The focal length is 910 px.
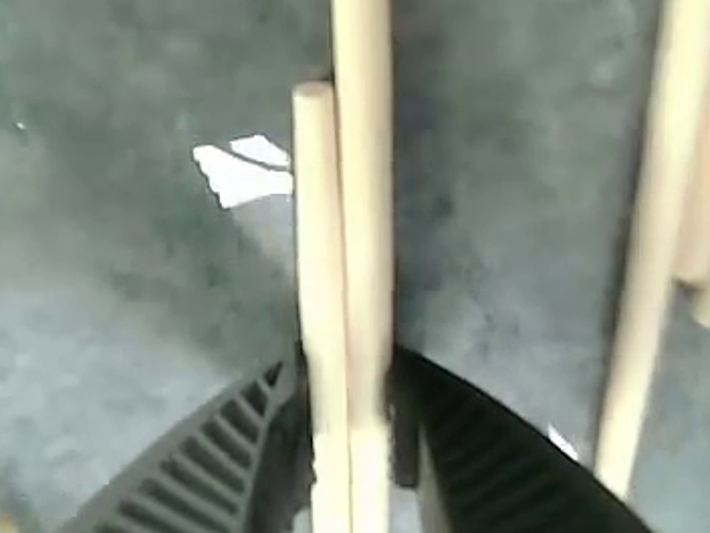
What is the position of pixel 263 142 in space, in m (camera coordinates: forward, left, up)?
(0.102, 0.010, 0.014)

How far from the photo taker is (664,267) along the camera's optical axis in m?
0.12

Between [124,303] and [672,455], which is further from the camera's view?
[672,455]

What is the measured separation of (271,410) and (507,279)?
3.6cm

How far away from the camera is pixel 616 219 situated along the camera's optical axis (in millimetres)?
116

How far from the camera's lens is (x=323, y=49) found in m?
0.10

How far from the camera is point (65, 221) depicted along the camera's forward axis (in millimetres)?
104

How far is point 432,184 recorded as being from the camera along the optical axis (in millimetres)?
108

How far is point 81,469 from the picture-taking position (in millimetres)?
128

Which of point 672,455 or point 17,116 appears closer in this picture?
point 17,116

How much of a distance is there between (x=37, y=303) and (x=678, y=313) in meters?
0.09

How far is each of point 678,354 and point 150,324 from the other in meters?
0.08

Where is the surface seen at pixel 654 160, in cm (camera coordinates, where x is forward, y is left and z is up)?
(10.8, -3.6, 1.3)

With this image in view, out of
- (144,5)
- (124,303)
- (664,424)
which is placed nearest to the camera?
(144,5)

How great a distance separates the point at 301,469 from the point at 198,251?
0.099 feet

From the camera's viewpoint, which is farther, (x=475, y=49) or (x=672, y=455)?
(x=672, y=455)

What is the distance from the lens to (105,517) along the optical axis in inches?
3.70

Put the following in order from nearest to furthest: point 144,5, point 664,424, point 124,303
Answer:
point 144,5 → point 124,303 → point 664,424

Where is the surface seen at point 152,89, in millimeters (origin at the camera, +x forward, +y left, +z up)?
(96, 21, 19)

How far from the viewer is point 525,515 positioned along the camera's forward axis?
0.306ft

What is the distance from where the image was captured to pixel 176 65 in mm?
95

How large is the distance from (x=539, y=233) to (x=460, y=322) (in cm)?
1.6
